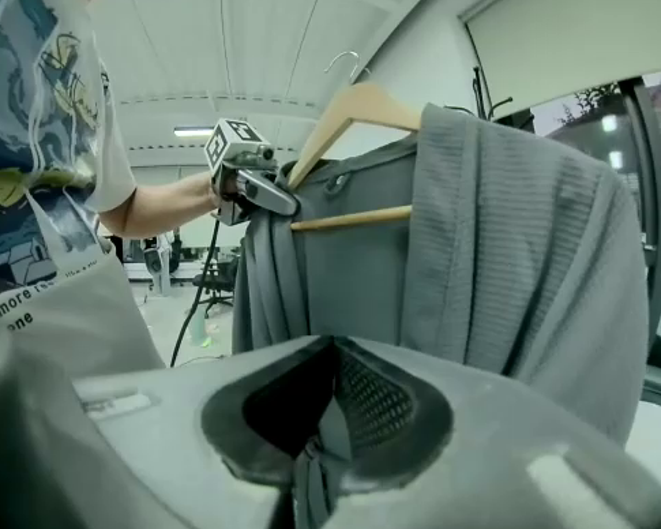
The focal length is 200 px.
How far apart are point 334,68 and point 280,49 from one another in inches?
24.75

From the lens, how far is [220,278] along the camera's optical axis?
263.7 cm

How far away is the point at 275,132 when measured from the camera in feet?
10.40

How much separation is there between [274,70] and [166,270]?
3.38 m

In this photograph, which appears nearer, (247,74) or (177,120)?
(247,74)

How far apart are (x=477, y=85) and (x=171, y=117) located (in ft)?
12.34

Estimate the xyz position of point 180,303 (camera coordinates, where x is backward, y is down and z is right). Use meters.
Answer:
(-2.708, 0.638, -2.203)

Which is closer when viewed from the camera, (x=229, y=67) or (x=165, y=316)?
(x=229, y=67)

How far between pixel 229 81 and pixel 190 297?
3.11 meters

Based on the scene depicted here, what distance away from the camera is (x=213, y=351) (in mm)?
1787

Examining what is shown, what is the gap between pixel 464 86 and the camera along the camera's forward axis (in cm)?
75.4

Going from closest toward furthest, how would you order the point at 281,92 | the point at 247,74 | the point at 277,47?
the point at 277,47
the point at 247,74
the point at 281,92

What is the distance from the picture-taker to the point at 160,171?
3247mm

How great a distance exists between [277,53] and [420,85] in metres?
1.47

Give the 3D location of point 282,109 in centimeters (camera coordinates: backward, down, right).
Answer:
(-233.1, -212.1, -68.7)

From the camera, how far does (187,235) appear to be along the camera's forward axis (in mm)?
3588

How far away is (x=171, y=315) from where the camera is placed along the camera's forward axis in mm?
2321

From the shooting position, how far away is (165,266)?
2951mm

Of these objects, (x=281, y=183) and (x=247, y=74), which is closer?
(x=281, y=183)

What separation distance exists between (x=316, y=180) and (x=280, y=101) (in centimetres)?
300.6

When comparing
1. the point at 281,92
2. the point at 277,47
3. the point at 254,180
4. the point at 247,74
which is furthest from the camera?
the point at 281,92

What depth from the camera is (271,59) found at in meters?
1.43

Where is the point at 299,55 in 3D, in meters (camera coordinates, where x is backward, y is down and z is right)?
(-1.396, -2.034, -0.332)
